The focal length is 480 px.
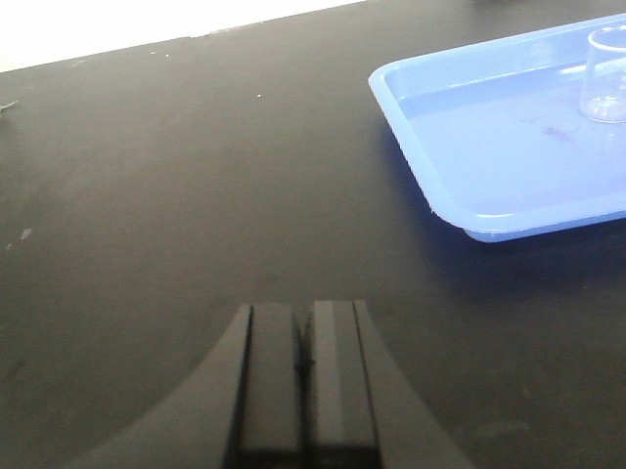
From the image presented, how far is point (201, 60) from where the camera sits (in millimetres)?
675

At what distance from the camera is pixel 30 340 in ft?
0.96

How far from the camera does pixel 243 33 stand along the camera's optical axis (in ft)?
2.44

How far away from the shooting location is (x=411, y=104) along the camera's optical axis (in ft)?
1.47

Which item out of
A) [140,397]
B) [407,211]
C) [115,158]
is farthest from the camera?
[115,158]

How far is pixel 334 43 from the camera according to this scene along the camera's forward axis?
0.63 meters

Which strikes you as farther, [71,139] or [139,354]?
[71,139]

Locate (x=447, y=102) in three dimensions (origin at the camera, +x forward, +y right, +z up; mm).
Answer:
(437, 129, 101)

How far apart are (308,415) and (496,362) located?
18.0 cm

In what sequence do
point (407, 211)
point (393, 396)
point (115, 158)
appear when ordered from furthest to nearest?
point (115, 158) > point (407, 211) > point (393, 396)

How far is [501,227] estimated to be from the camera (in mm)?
261

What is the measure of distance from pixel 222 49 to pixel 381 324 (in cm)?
55.3

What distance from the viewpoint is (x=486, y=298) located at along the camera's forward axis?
0.26m

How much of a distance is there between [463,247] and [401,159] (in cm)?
11.0

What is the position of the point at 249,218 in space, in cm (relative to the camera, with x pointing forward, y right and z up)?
(35.6, -4.1, -0.4)

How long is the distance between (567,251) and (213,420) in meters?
0.26

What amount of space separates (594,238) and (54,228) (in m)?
0.39

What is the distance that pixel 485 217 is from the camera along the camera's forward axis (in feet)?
0.88

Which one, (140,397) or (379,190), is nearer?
(140,397)

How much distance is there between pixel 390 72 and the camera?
0.45m

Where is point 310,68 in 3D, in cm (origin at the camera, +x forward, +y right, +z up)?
(57.4, 0.6, 17.3)

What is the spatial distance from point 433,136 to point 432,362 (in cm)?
21.5

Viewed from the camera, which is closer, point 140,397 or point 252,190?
point 140,397
